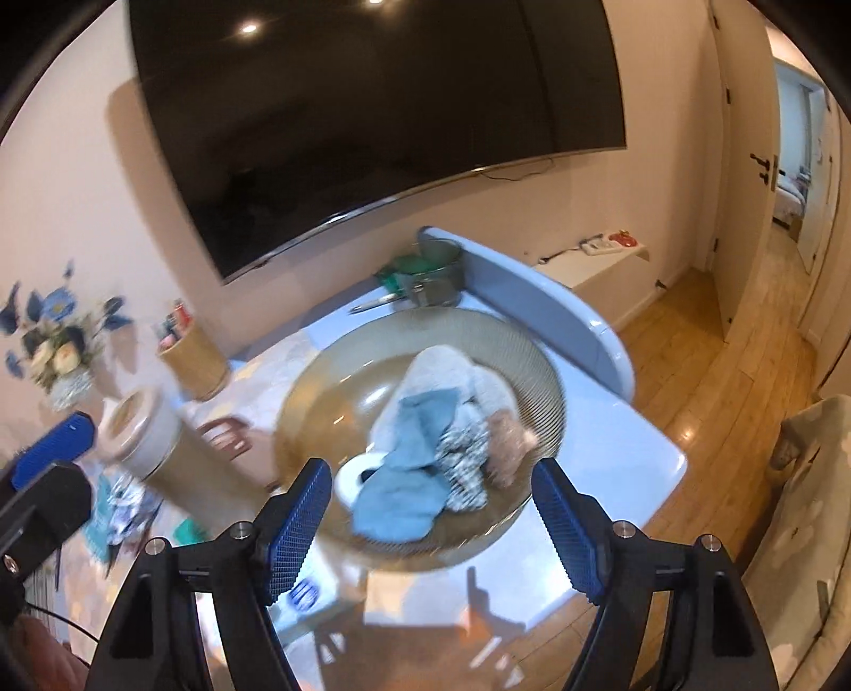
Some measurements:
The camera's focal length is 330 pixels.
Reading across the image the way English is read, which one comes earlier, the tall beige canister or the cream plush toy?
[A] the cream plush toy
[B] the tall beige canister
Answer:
[B] the tall beige canister
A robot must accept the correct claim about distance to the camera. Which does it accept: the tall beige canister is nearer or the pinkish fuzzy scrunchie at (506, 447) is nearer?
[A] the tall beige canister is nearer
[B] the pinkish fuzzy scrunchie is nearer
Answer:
[A] the tall beige canister is nearer
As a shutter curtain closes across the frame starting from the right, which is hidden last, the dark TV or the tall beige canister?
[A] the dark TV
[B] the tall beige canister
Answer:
[B] the tall beige canister
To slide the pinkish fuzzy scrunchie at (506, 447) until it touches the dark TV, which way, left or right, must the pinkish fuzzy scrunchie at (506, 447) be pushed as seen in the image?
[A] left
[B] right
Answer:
[A] left
